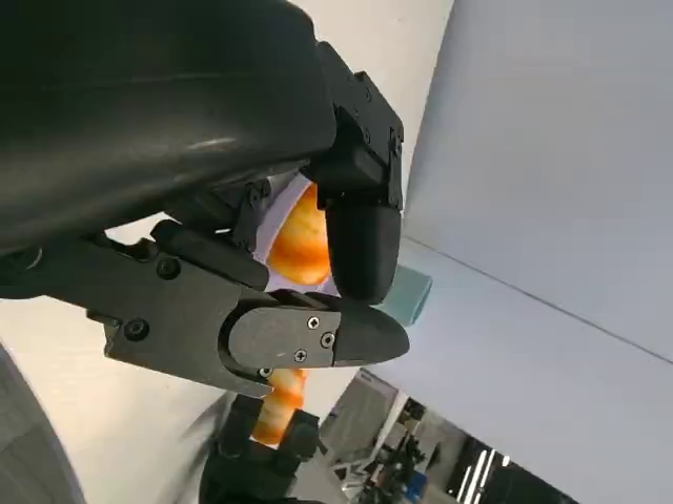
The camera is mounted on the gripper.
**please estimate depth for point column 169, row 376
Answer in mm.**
311 millimeters

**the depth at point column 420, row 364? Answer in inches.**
35.5 inches

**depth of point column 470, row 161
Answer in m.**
0.604 meters

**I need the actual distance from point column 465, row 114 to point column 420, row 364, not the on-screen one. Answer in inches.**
21.5 inches

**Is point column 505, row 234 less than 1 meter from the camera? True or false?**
true

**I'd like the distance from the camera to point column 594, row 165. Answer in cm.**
50.9 centimeters

